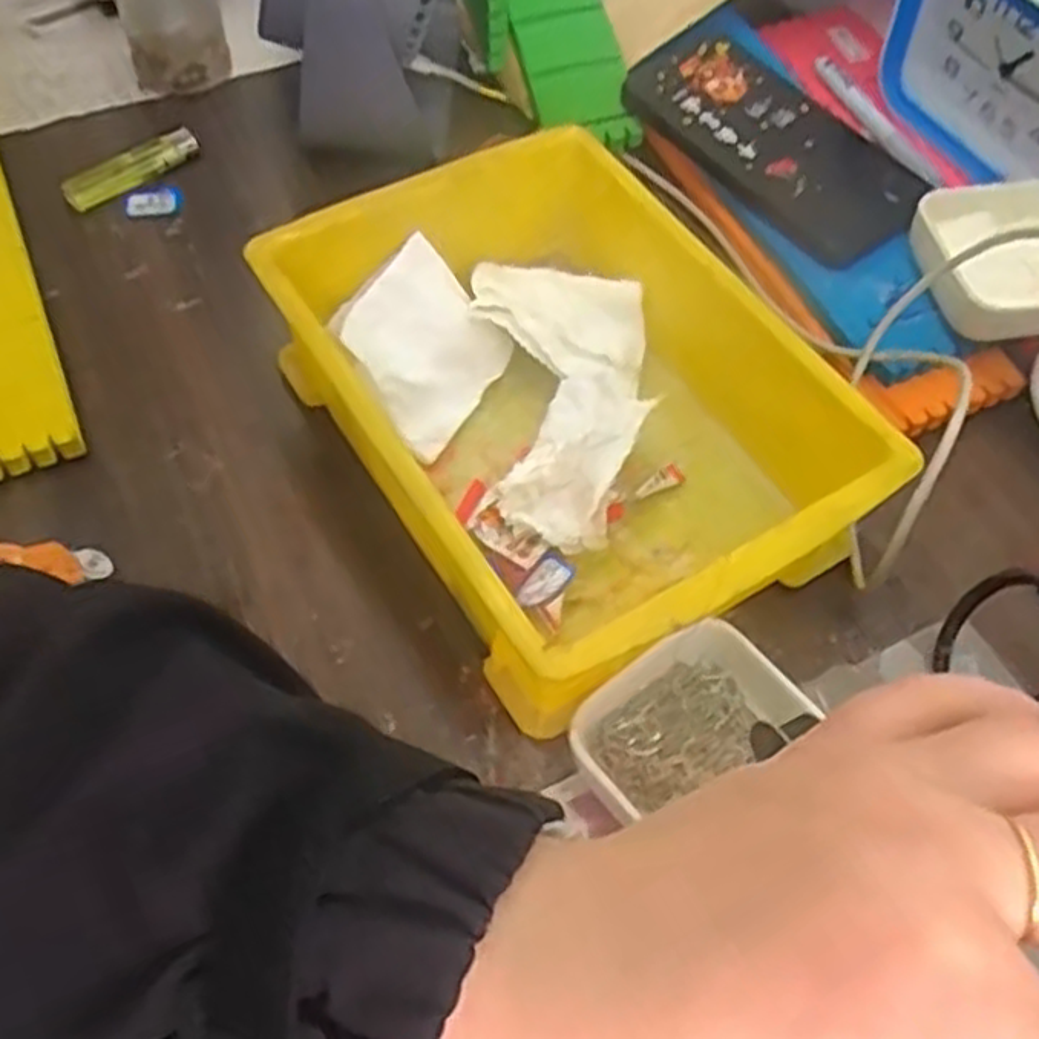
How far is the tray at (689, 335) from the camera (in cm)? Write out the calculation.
Edges: (428, 169), (724, 614)
Real span ≈ 23.4 cm
Span in pixels = √((724 - 428)² + (614 - 169)²) = 534 px
Focal length ≈ 980 px
Depth = focal length × real span / span in pixels = 980 × 23.4 / 534 = 42.9 cm
